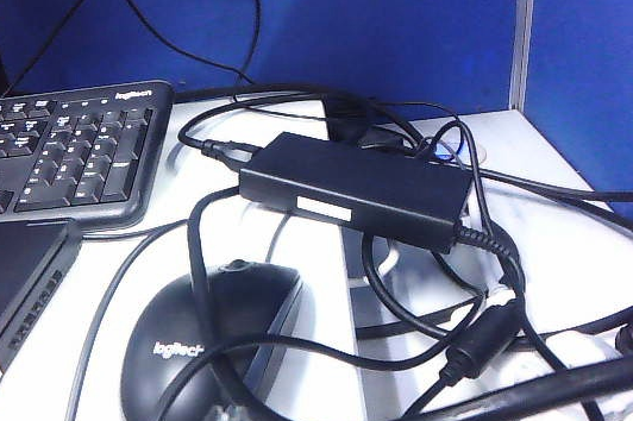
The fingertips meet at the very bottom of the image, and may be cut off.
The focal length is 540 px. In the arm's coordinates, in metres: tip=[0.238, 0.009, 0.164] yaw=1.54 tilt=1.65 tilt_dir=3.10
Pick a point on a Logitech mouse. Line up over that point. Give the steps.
Logitech mouse: at (167, 320)
Spot straight below the gripper: below the image
Gap right in the image ~ -0.045 m
Gap up in the image ~ 0.102 m
Image right, in the arm's axes = (cos(yaw), sin(yaw)) = (cos(1.54), sin(1.54)) = (0.031, 1.000)
Image up, in the arm's axes = (-sin(yaw), cos(yaw)) = (-1.000, 0.031)
Move = gap right * image right + gap up * image up = -0.045 * (0.031, 1.000) + 0.102 * (-1.000, 0.031) = (-0.103, -0.042) m
New position = tip + move = (0.238, 0.009) + (-0.103, -0.042) = (0.135, -0.033) m
Length of the move = sqrt((-0.103)**2 + (-0.042)**2) = 0.111 m
Lined up already (within 0.02 m)? 0.111 >= 0.02, so no
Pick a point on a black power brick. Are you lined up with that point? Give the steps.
Black power brick: at (356, 189)
Spot straight below the gripper: below the image
Gap right in the image ~ 0.040 m
Gap up in the image ~ 0.214 m
Image right, in the arm's axes = (cos(yaw), sin(yaw)) = (cos(1.54), sin(1.54)) = (0.031, 1.000)
Image up, in the arm's axes = (-sin(yaw), cos(yaw)) = (-1.000, 0.031)
Move = gap right * image right + gap up * image up = 0.040 * (0.031, 1.000) + 0.214 * (-1.000, 0.031) = (-0.213, 0.047) m
New position = tip + move = (0.238, 0.009) + (-0.213, 0.047) = (0.025, 0.056) m
Length of the move = sqrt((-0.213)**2 + 0.047**2) = 0.218 m
Lined up (within 0.02 m)? 0.218 >= 0.02, so no
